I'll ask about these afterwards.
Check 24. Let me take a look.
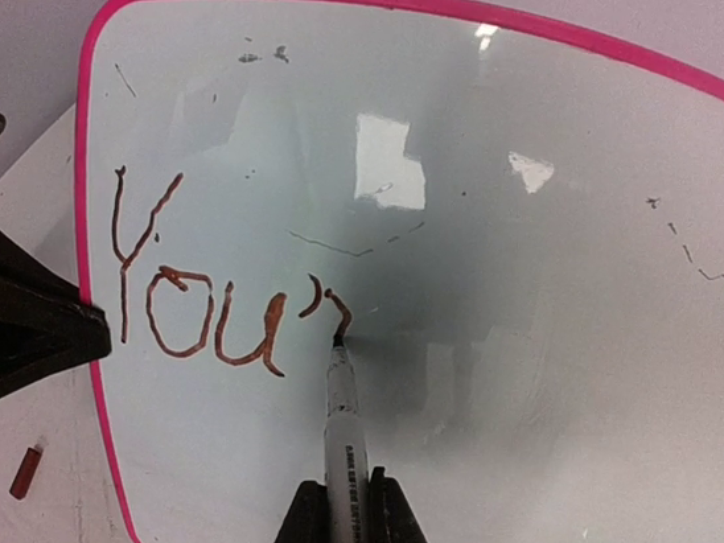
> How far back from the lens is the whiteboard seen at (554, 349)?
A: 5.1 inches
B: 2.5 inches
A
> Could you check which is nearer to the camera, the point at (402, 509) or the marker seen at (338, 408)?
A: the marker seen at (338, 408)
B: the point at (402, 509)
B
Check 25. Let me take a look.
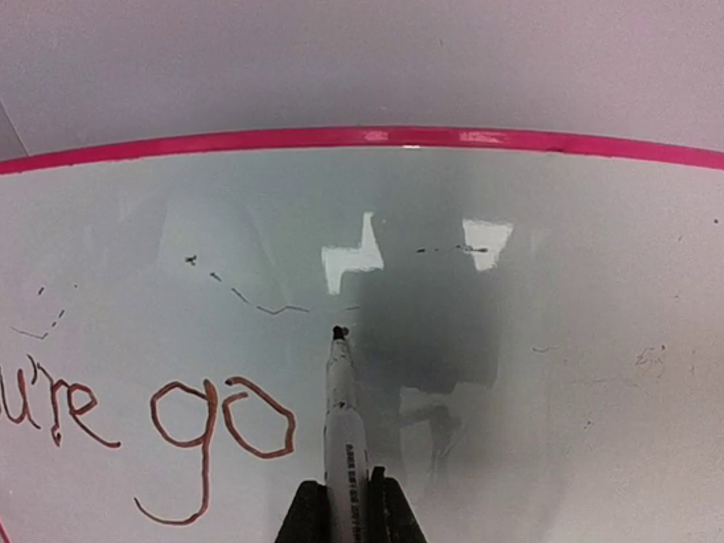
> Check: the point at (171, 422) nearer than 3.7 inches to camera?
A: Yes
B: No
B
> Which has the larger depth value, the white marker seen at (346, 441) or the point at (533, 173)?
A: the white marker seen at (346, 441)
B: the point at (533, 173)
B
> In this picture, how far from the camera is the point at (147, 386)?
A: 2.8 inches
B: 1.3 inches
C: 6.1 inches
C
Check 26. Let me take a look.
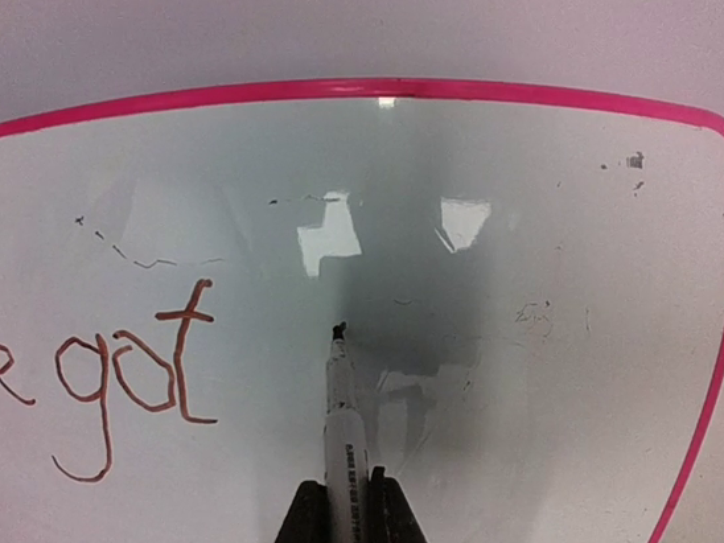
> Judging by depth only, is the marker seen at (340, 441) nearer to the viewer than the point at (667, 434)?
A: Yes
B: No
A
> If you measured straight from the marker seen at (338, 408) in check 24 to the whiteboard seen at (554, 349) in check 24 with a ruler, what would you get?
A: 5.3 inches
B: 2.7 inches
B
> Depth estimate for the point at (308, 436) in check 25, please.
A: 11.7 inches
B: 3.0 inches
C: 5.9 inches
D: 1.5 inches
C
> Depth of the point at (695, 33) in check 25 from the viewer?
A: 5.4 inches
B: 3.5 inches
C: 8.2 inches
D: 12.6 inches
D
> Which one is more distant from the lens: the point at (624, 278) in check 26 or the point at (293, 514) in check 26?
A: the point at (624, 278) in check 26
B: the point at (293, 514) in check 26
A
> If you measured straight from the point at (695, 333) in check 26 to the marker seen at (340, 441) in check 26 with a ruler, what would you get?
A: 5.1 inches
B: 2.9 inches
A
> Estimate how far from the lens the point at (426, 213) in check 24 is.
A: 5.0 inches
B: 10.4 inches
A
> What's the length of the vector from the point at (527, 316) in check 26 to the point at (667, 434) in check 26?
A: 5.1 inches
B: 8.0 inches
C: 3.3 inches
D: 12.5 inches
C
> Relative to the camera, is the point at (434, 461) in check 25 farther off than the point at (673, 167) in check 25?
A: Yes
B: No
A
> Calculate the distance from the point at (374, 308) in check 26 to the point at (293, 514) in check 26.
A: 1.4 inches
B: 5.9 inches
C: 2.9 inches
C
